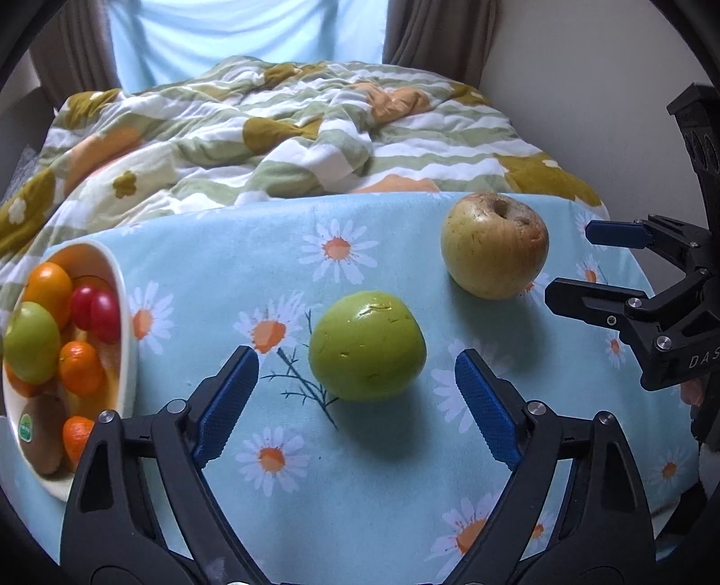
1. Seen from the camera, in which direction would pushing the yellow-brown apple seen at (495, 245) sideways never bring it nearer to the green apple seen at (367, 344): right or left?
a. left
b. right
b
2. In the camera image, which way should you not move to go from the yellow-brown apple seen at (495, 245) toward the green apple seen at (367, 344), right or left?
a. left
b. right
b
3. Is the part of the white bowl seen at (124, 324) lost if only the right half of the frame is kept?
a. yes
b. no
a
